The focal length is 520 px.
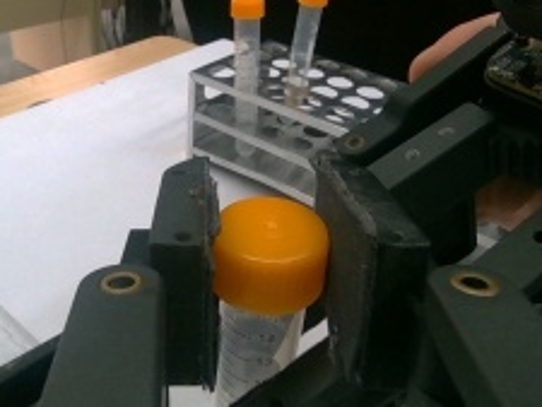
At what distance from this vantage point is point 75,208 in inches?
13.26

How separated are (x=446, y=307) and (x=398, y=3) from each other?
113.2 cm

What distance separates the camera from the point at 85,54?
175.6 cm

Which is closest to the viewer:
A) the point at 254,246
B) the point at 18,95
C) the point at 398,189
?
the point at 254,246

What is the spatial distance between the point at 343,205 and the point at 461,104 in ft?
0.225

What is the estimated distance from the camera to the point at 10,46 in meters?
2.233

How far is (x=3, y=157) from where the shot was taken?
373 millimetres

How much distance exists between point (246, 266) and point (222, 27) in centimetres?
144.8

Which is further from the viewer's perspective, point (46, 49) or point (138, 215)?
point (46, 49)

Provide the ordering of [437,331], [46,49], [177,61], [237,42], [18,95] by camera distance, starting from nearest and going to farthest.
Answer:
[437,331], [237,42], [18,95], [177,61], [46,49]

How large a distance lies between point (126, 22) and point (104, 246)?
137.3 cm

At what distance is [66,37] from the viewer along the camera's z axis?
1.683 metres

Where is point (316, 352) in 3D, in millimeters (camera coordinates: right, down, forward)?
(8, 29, 102)

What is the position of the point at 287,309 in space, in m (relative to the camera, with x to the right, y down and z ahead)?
(0.003, 0.019, 0.093)

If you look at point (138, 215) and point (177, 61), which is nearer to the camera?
point (138, 215)

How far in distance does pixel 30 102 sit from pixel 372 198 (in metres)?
0.483

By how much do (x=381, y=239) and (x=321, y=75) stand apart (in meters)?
0.317

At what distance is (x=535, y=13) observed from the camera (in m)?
0.119

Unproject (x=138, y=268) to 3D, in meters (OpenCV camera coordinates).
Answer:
(-0.019, 0.009, 0.074)

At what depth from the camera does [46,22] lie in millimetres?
1584

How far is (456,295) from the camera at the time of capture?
2.85 inches

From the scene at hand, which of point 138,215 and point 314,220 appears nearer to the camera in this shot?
point 314,220

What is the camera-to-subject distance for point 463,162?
0.134 metres
